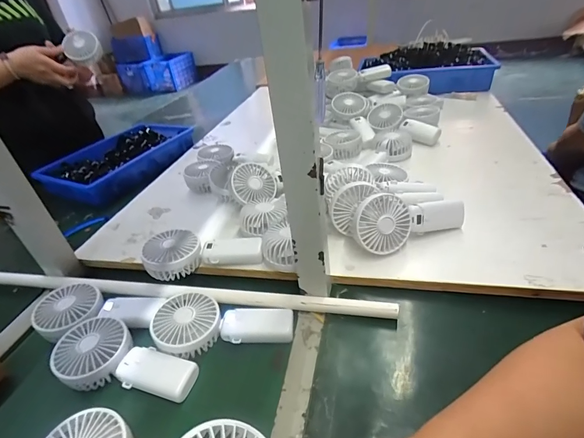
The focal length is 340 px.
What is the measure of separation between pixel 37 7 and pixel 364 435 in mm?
1230

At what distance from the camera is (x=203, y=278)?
0.534 metres

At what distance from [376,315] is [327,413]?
5.22 inches

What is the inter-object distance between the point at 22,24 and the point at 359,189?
3.250 feet

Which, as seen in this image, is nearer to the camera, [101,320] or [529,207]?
[101,320]

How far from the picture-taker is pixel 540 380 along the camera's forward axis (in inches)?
11.11

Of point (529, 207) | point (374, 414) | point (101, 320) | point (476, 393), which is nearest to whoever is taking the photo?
point (476, 393)

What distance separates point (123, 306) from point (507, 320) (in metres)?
0.512

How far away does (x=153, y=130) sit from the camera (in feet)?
3.389

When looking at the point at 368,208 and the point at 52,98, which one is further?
the point at 52,98

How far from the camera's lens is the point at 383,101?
93.9 cm

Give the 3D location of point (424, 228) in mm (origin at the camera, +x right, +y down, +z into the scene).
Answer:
(200, 14, 516)

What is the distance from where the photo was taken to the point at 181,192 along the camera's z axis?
73.5 centimetres

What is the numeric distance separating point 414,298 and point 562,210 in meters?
0.301

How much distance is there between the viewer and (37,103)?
3.045ft

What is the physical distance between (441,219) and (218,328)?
35.9 cm

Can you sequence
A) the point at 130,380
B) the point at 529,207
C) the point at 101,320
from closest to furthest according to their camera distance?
the point at 130,380
the point at 101,320
the point at 529,207

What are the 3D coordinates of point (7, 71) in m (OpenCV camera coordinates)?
(-0.658, -0.341, 0.790)

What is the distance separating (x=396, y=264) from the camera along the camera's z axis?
484 millimetres

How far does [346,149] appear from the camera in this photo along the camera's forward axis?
0.774m

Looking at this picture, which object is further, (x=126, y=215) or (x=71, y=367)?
(x=126, y=215)

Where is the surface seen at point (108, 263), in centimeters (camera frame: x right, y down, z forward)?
(-31.3, 7.6, 58.1)

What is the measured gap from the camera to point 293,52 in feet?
0.960
